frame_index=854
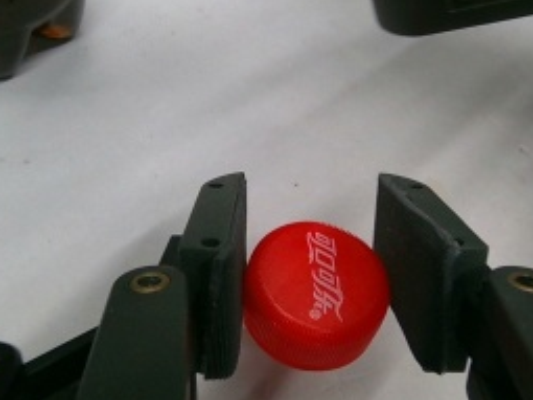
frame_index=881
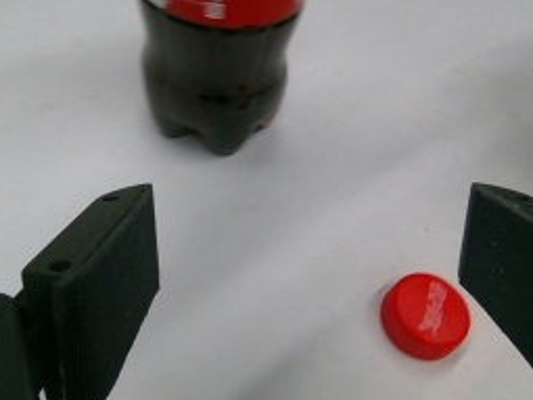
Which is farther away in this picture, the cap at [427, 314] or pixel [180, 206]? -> pixel [180, 206]
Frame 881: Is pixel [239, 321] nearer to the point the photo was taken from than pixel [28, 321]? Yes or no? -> no
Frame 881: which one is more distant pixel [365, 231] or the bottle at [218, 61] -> pixel [365, 231]
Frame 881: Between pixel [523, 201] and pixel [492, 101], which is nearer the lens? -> pixel [523, 201]
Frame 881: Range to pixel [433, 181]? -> 216 mm
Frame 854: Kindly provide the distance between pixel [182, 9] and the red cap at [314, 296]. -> 130 mm
